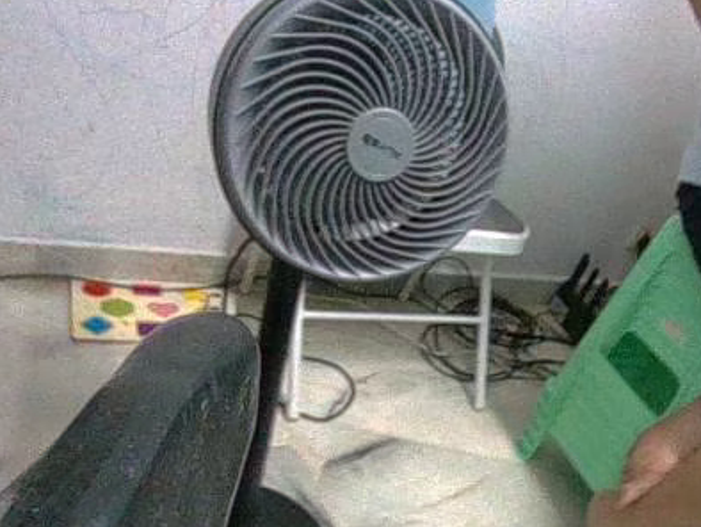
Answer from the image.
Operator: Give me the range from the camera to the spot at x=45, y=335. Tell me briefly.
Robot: I'd say 1287 millimetres.
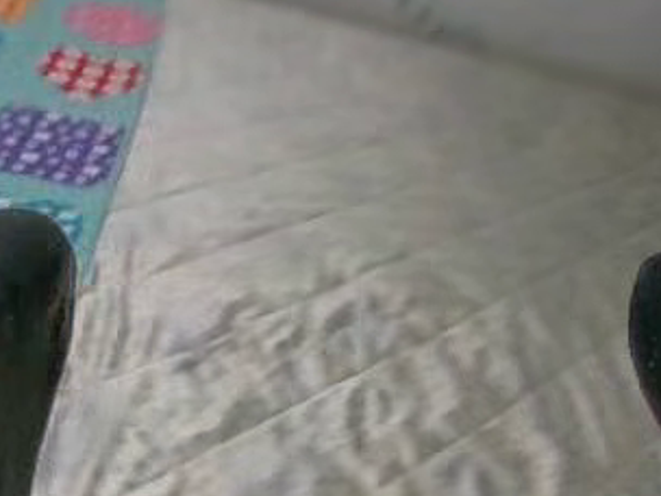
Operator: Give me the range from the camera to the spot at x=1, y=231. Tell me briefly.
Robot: I'd say 89 millimetres.
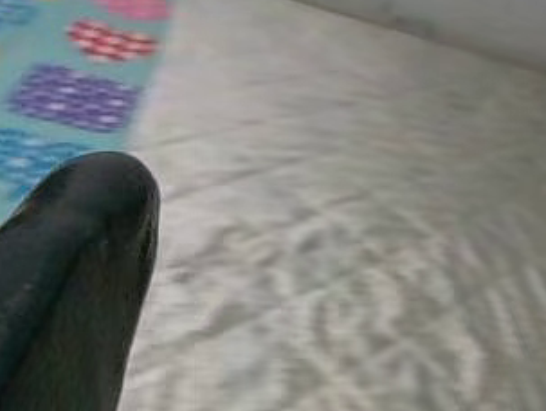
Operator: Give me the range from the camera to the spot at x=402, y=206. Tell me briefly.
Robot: I'd say 909 millimetres.
